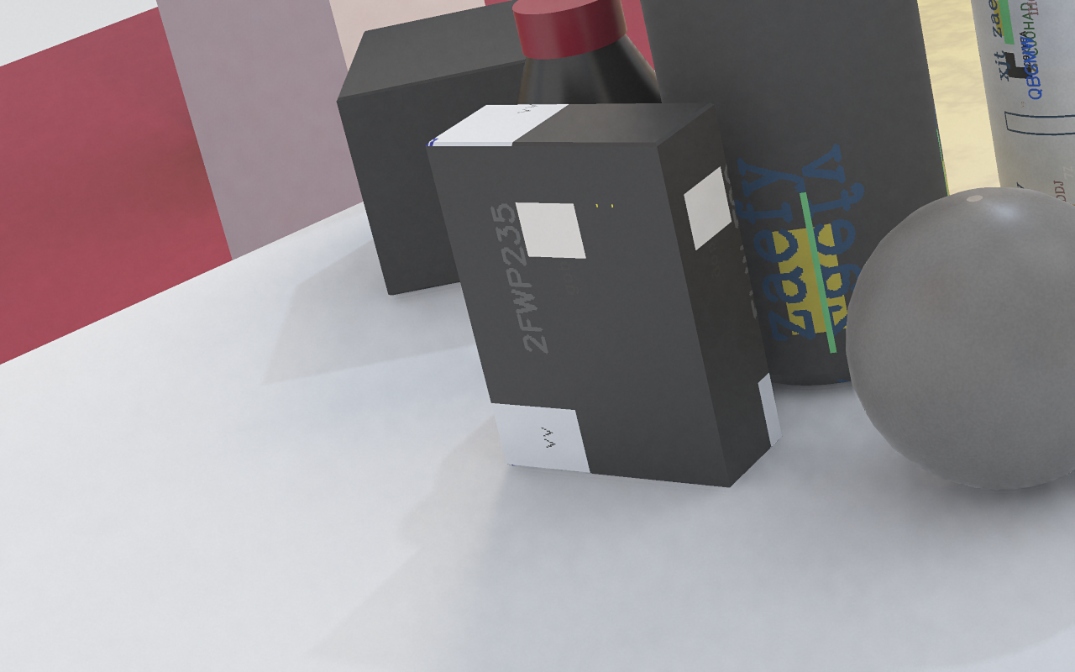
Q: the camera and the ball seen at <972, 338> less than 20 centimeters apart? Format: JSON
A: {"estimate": false}
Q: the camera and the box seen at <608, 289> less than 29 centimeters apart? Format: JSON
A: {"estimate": false}
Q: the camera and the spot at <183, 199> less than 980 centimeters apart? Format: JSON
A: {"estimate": true}
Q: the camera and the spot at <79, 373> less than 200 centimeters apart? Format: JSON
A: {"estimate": true}
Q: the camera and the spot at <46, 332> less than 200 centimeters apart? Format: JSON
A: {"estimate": false}
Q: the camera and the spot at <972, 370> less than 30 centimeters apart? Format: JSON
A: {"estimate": false}
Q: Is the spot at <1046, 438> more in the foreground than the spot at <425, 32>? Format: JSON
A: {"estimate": true}
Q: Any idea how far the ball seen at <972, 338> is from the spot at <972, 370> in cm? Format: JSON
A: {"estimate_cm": 0.7}
